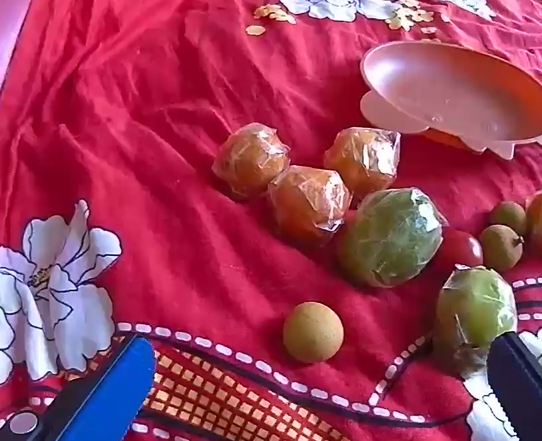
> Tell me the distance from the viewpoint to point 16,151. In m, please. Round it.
It's roughly 0.25 m from the lens.
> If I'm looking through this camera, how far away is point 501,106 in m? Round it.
That's 0.28 m.
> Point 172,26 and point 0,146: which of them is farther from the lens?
Point 172,26 is the more distant one.
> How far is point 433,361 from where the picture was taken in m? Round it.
Maybe 0.17 m.
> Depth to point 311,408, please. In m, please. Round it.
Maybe 0.16 m.
